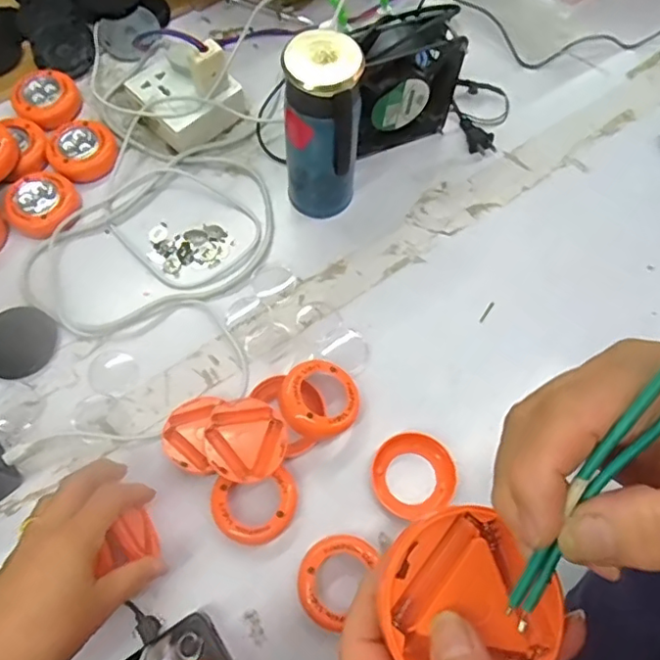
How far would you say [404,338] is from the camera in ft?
1.721

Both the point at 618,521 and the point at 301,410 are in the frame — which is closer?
the point at 618,521

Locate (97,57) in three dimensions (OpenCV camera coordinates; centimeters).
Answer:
(-25.6, -30.0, 63.3)

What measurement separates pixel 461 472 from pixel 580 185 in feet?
1.073

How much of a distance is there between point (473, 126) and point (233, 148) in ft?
0.830

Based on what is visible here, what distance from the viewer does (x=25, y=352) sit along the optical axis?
0.502m

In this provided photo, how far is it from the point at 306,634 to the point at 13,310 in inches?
14.54

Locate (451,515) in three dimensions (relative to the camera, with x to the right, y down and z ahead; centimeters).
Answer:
(4.6, 7.0, 21.6)

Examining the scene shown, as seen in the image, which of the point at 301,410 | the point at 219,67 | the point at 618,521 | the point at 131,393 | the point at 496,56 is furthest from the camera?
the point at 496,56

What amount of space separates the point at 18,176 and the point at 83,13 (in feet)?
0.714

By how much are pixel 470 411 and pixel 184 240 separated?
1.025 ft

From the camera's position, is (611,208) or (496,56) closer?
(611,208)

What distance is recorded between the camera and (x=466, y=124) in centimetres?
61.2

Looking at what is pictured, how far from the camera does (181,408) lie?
1.556 feet

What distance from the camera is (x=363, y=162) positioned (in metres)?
0.593

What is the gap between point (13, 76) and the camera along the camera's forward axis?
0.624m

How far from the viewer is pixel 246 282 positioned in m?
0.536

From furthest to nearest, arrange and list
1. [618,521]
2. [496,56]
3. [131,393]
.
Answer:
1. [496,56]
2. [131,393]
3. [618,521]

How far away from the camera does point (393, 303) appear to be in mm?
536

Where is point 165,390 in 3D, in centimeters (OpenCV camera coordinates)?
(-14.4, 5.2, 50.1)

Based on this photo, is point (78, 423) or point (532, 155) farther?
point (532, 155)

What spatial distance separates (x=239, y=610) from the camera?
434 mm

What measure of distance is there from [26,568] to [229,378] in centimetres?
21.5
